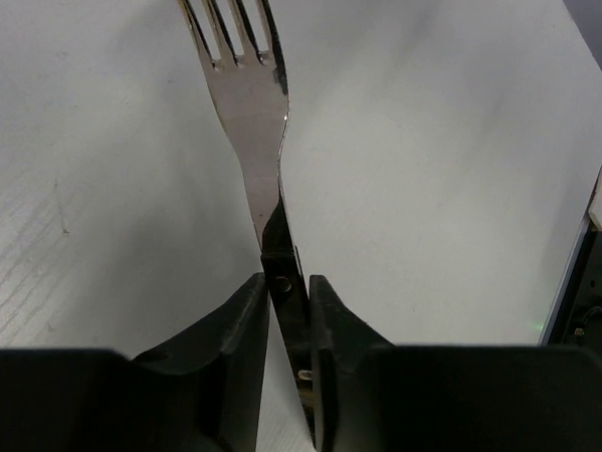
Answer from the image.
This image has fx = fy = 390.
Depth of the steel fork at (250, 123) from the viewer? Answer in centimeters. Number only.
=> 11.5
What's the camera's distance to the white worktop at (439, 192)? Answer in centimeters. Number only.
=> 24.6
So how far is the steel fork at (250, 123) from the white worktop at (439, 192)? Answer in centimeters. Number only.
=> 16.6
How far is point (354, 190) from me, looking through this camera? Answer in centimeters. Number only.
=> 21.3
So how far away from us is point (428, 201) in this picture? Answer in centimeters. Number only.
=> 24.0
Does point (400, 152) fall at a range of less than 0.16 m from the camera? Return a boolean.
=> false
